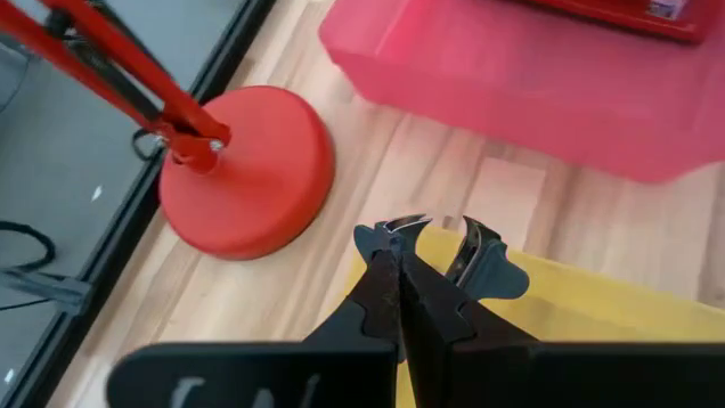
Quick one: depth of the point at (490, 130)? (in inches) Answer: Around 10.1 in.
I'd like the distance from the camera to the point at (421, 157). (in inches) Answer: Around 10.8 in.
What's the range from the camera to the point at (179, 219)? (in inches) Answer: Around 10.3 in.
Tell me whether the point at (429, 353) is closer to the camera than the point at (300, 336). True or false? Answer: True.
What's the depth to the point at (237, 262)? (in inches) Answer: Around 10.7 in.
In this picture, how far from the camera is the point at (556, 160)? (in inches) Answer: Around 9.5 in.
